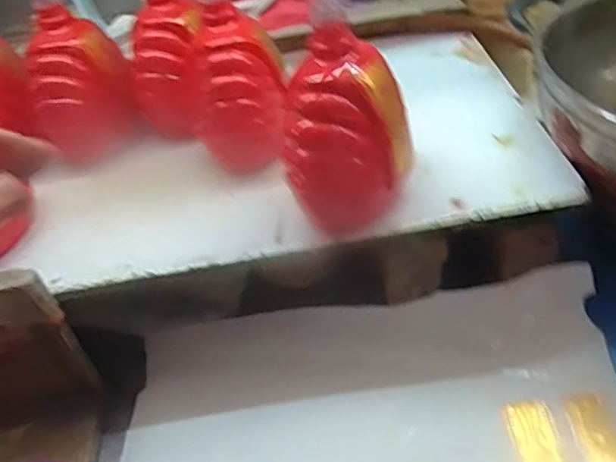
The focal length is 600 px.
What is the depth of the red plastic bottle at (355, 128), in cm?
45.9
